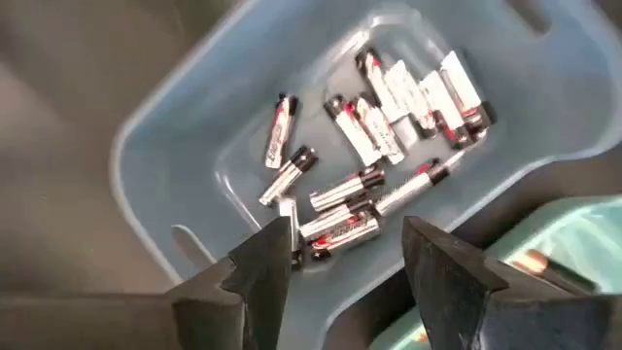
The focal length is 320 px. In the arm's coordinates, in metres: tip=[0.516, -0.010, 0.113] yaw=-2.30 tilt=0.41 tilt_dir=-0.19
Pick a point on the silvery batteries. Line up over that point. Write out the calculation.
Silvery batteries: at (370, 185)
Where the gripper would land: (359, 207)
Gap right in the picture: about 0.006 m
Gap up in the picture: about 0.013 m
Picture right, in the arm's axes = (cos(yaw), sin(yaw)) = (cos(-2.30), sin(-2.30)) = (-0.666, -0.746)
Picture up, in the arm's axes = (-sin(yaw), cos(yaw)) = (0.746, -0.666)
Move = gap right * picture right + gap up * picture up = 0.006 * (-0.666, -0.746) + 0.013 * (0.746, -0.666) = (0.006, -0.013) m
Goal = tip + move = (0.516, -0.010) + (0.006, -0.013) = (0.522, -0.023) m
Distance to move = sqrt(0.006^2 + (-0.013)^2) = 0.014 m
Lined up before moving (within 0.02 m)? 0.014 < 0.02, so yes
